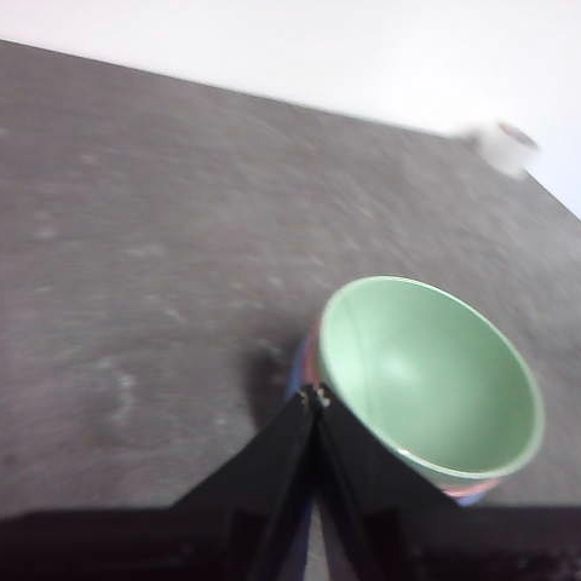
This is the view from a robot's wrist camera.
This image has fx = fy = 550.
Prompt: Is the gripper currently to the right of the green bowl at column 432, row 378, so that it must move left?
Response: no

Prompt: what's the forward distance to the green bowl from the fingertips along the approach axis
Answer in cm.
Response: approx. 25.2 cm

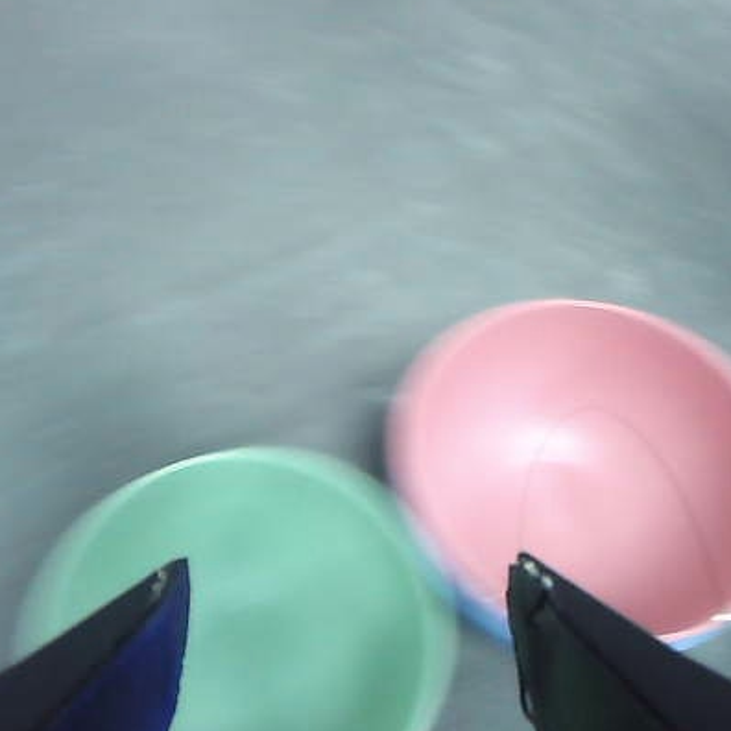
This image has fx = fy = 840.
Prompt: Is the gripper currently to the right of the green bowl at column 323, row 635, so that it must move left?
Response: yes

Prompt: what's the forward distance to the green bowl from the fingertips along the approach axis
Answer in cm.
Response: approx. 19.8 cm

